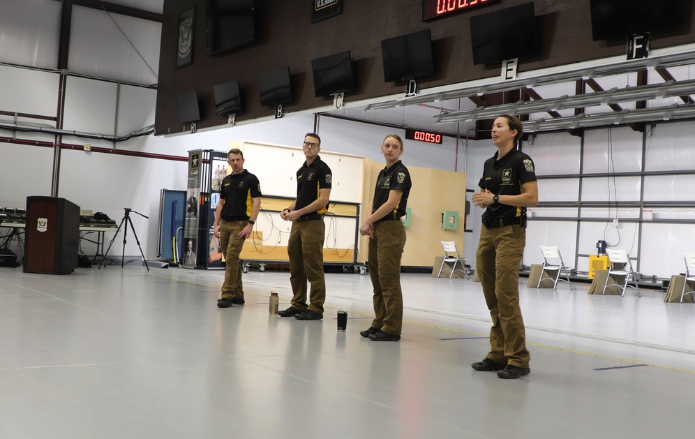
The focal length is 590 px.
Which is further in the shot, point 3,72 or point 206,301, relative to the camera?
point 3,72

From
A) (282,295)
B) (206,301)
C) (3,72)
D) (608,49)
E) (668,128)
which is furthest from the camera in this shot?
(668,128)

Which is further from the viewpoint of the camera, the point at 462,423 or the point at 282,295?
the point at 282,295

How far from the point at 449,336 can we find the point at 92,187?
10869 millimetres

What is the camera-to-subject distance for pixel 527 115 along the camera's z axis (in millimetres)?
18640

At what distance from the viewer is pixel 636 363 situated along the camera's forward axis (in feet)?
15.0

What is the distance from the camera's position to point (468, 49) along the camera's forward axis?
18.4 feet

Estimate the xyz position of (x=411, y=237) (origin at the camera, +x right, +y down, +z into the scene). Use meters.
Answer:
(1.82, 0.52, 16.73)

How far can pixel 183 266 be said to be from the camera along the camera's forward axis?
524 inches

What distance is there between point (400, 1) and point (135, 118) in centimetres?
969

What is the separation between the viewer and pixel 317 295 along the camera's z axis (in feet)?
19.3

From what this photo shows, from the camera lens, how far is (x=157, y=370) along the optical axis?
3236 millimetres

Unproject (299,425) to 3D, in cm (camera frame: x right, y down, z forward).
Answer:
(-20, 85, 242)

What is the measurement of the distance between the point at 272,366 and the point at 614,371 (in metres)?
2.44

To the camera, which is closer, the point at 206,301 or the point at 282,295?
the point at 206,301

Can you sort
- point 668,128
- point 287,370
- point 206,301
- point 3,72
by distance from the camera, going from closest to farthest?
1. point 287,370
2. point 206,301
3. point 3,72
4. point 668,128

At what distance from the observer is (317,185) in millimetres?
5820

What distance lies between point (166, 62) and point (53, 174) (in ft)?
16.0

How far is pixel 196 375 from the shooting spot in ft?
10.4

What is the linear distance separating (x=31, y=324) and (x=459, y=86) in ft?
14.2

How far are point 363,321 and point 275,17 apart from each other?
174 inches

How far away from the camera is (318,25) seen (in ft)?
24.1

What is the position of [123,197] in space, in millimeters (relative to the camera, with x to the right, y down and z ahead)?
(-5359, -516, 14000)
